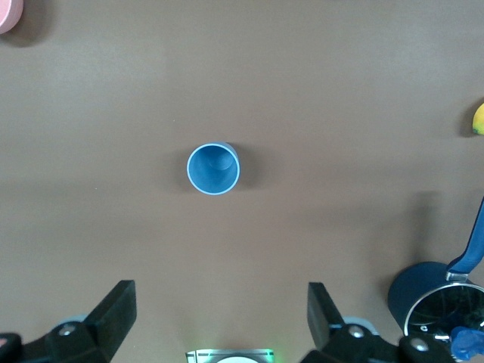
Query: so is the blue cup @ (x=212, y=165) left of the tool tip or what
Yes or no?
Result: Yes.
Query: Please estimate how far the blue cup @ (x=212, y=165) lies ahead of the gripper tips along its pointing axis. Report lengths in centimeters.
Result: About 38.2 centimetres.
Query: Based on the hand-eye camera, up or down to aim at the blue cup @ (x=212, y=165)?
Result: Up.
